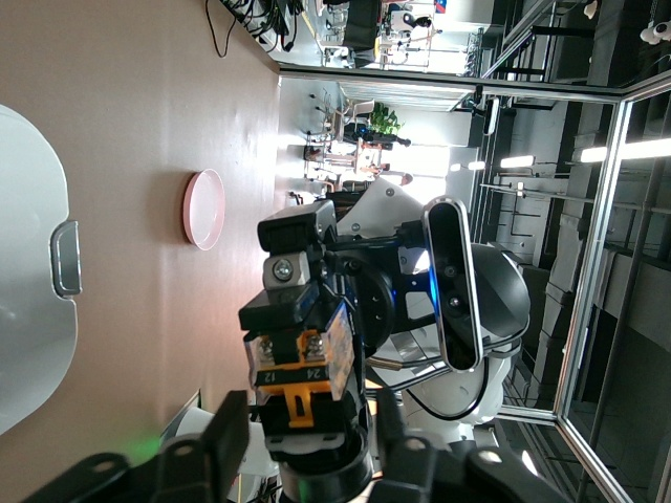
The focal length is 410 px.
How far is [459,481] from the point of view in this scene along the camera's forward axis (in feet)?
0.345

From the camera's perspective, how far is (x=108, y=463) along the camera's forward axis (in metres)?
0.107

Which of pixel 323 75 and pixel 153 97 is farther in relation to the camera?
pixel 323 75

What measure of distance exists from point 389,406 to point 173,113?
72.6 centimetres

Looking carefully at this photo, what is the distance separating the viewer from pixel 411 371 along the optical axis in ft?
0.956

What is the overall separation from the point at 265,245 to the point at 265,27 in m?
1.065

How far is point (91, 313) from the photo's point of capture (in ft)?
1.879

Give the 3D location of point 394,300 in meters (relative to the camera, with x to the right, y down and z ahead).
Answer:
(0.032, 0.026, 0.235)

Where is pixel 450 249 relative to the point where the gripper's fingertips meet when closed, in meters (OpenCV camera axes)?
(0.069, -0.065, 0.048)

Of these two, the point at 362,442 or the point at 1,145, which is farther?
the point at 1,145

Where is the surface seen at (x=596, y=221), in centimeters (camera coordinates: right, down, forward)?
(91.6, -12.3, 143.5)

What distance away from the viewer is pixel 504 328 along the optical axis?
292 millimetres

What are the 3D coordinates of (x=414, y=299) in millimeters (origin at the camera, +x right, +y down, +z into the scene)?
(43, 25, 233)

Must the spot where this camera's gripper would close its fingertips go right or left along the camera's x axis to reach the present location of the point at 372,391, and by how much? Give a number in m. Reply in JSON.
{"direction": "right", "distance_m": 0.030}

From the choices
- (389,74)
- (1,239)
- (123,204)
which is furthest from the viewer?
(389,74)

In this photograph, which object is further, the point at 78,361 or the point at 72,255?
the point at 78,361

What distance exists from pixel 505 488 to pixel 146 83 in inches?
28.18

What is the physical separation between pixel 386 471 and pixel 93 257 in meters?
0.584

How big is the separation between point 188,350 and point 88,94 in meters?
0.557

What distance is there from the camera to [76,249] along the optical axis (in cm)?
35.2

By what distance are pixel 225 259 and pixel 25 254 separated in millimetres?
731

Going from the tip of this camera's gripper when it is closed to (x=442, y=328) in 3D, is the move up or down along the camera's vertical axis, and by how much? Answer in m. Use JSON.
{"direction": "up", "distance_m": 0.023}

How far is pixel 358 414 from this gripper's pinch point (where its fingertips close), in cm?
2.1

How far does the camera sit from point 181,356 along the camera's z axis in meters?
0.859

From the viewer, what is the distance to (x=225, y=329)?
3.576 ft

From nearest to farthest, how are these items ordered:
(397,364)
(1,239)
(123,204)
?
(397,364)
(1,239)
(123,204)

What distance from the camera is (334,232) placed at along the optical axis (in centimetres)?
21.6
